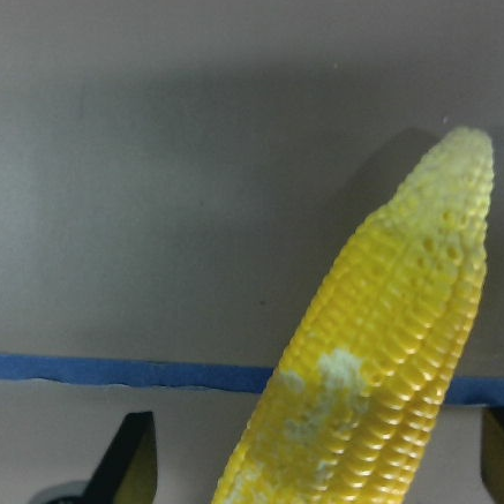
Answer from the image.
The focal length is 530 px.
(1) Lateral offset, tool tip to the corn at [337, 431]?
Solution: right by 0.5 centimeters
